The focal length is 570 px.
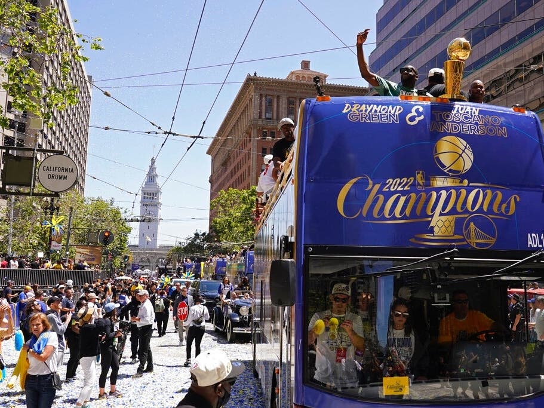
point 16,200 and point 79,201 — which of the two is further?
point 79,201

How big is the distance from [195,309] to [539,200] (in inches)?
372

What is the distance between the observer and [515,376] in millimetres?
4867

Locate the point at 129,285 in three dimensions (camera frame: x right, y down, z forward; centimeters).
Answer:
(-829, 471, 3294)

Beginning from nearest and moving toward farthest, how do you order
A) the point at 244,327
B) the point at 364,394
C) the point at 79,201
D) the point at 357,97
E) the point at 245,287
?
the point at 364,394 → the point at 357,97 → the point at 244,327 → the point at 245,287 → the point at 79,201

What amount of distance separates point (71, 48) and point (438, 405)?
12.3m

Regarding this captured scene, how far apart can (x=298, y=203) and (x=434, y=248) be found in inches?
49.0

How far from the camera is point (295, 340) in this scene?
15.6 ft

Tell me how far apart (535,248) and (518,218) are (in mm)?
310

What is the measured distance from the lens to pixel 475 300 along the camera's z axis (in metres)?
5.25

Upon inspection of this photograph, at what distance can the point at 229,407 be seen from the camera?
1000 centimetres

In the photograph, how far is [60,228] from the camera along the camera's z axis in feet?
140

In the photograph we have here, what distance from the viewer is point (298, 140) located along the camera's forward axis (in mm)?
5316

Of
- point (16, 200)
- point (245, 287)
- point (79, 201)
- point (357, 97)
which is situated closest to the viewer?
point (357, 97)

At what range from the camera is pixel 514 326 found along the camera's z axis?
17.5 feet

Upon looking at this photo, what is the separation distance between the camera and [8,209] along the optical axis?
42.7 metres

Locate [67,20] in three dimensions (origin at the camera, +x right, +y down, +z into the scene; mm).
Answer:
(-25647, -23098, 71250)

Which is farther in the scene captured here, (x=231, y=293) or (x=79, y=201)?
(x=79, y=201)

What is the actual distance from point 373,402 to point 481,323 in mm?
1396

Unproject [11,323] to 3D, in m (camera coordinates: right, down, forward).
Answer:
(-5.51, 2.53, 12.01)

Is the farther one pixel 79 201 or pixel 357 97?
pixel 79 201

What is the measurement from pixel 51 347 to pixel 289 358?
13.0ft

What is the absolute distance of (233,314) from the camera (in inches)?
687
